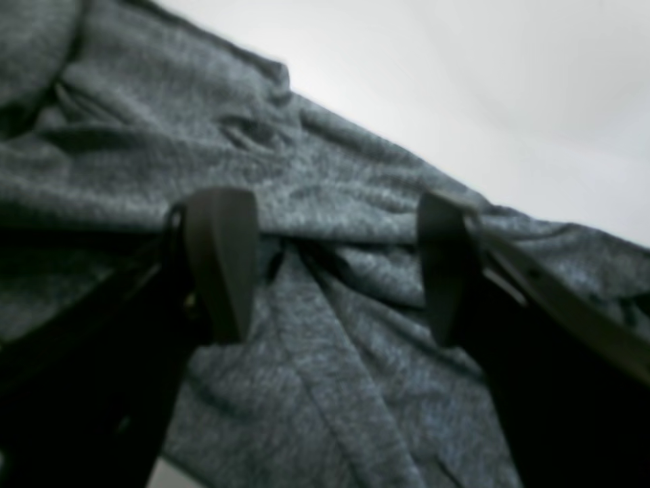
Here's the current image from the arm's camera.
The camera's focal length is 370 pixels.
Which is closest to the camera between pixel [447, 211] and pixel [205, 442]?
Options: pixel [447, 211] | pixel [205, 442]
pixel [447, 211]
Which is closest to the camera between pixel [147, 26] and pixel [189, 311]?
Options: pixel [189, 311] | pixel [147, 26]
pixel [189, 311]
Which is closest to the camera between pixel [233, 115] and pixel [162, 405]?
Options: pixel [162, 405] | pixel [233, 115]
pixel [162, 405]
